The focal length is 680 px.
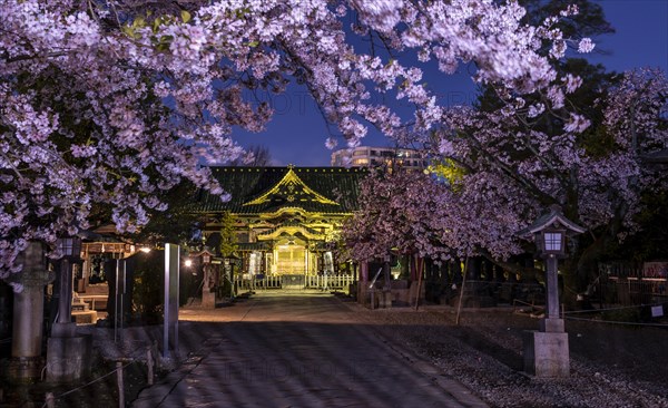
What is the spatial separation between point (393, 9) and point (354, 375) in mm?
6859

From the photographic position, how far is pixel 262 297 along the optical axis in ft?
122

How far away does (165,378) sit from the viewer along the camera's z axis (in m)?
10.9

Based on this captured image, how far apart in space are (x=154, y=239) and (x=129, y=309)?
4650mm

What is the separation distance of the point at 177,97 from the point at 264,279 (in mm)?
36401

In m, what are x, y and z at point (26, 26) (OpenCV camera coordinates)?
(-2.48, -1.43, 5.48)

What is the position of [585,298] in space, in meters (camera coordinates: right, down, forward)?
(7.73, 2.90, 20.98)

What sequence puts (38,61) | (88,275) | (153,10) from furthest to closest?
(88,275)
(153,10)
(38,61)

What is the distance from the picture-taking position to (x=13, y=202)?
11.3m

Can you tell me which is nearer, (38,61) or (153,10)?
(38,61)

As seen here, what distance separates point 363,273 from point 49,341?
850 inches

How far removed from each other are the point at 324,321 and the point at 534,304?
8.60m

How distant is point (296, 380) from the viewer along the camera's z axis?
10523 millimetres

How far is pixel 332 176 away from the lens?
5150 centimetres

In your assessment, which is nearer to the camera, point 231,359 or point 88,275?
point 231,359

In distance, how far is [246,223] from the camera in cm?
4744

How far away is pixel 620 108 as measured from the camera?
20.6 m

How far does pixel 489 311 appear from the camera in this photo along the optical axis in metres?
25.1

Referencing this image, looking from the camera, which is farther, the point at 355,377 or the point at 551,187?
the point at 551,187

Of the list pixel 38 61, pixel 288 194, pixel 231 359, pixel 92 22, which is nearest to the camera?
pixel 92 22

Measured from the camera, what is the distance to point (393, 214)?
27484 mm

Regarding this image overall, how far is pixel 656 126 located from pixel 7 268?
18.5 metres

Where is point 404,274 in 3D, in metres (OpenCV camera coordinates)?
(4.47, 4.47, 43.06)
